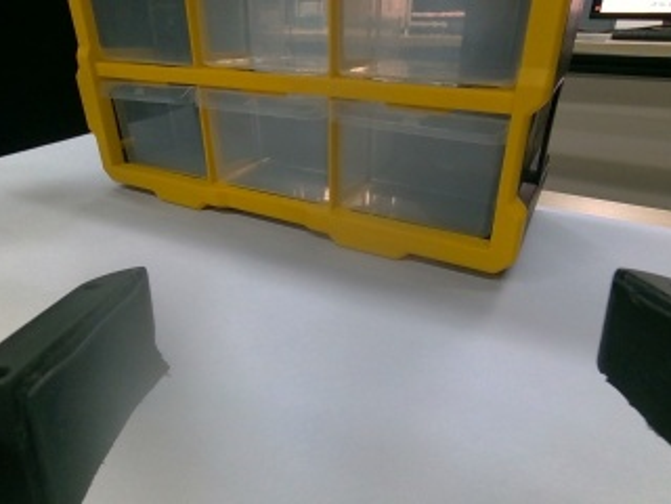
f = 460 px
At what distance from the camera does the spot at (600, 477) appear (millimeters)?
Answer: around 179 millimeters
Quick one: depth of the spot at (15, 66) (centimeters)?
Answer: around 102.1 centimeters
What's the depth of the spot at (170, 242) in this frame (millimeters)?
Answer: around 357 millimeters
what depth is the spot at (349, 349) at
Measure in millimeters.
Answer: around 246 millimeters
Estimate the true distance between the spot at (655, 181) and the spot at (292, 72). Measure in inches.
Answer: around 40.0 inches
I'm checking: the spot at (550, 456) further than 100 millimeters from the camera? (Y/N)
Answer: Y
